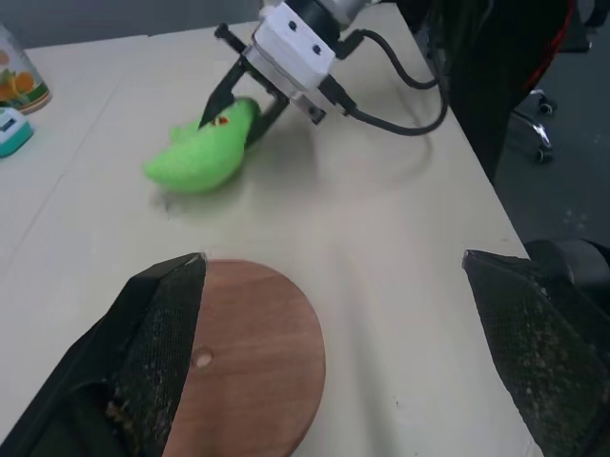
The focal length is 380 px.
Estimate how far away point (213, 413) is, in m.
0.194
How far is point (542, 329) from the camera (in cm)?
6.9
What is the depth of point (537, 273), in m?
0.075
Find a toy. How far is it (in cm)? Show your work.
Position in the image: (202, 155)
Endpoints: (150, 179), (247, 134)
Size in pixels = sqrt((247 - 150)^2 + (179 - 134)^2) = 107 px
Actual size: about 7.9 cm
Distance from the camera = focal length * actual size / size in pixels = 380 * 7.9 / 107 = 28.1 cm
